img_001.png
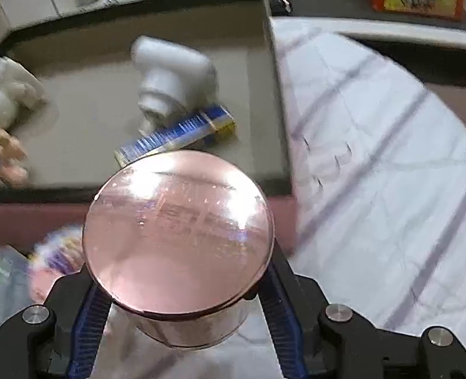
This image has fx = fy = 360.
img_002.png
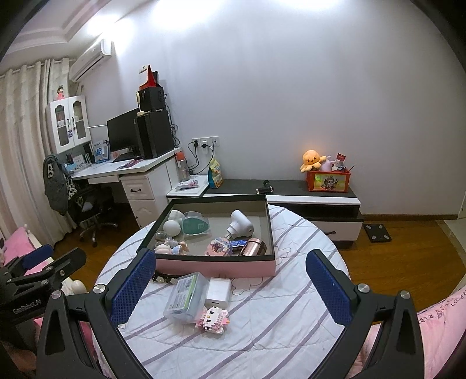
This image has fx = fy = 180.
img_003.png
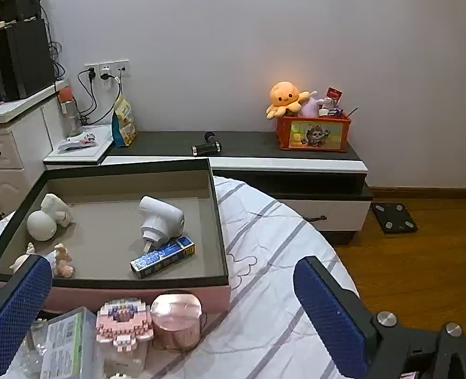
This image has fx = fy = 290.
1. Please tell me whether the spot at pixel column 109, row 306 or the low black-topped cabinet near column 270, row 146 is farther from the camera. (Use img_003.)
low black-topped cabinet near column 270, row 146
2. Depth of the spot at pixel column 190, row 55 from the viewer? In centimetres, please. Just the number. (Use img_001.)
22.9
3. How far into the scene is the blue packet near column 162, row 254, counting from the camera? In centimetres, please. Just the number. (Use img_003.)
32.6
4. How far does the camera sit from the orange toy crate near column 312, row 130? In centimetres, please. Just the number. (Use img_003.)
124.1
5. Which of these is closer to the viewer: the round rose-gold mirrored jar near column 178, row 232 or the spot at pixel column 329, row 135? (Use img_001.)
round rose-gold mirrored jar near column 178, row 232
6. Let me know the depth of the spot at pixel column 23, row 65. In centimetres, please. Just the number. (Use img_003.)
95.0
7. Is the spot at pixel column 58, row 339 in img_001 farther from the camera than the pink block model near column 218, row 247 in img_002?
Nope.
